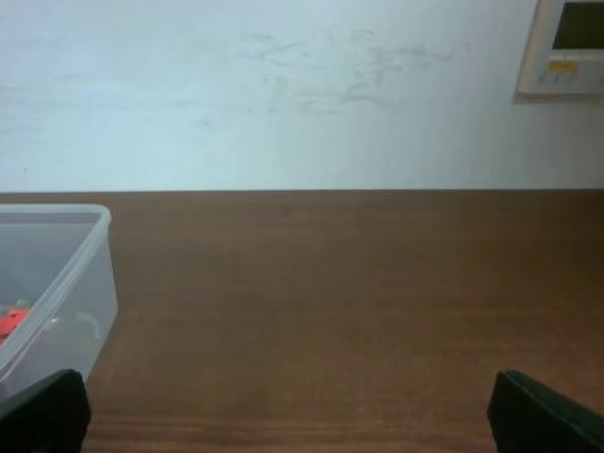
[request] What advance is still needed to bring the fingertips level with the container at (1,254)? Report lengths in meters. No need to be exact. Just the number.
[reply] 0.25
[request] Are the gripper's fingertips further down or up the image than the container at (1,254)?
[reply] down
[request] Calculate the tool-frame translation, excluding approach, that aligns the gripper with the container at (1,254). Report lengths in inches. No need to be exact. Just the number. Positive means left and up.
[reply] 10, -4
